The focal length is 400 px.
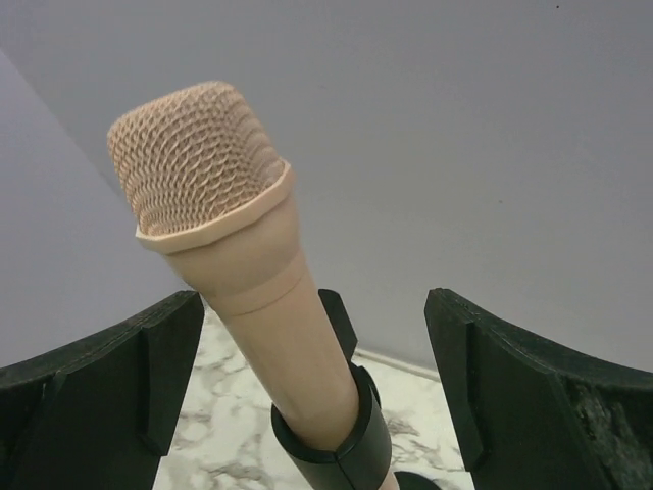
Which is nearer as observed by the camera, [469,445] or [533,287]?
[469,445]

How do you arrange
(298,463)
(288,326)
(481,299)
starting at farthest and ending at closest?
(481,299) > (298,463) > (288,326)

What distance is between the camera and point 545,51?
0.745ft

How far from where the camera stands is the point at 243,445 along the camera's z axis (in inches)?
20.21

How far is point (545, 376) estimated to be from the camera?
0.222 ft

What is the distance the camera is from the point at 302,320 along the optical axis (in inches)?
5.13

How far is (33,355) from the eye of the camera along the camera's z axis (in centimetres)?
55.4

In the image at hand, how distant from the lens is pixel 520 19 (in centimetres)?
22.3

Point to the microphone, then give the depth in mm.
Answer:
[256,296], 119 mm

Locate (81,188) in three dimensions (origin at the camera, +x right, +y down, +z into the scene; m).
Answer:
(-0.366, -0.087, 0.586)

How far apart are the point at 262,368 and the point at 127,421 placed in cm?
4.9

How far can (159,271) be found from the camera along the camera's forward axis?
709 mm

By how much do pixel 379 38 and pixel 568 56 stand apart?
0.382ft

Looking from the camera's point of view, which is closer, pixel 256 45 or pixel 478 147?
pixel 478 147

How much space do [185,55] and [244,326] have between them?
33.2 cm

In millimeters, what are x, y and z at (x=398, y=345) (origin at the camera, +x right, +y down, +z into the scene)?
(91, 129, 527)

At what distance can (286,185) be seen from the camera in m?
0.111
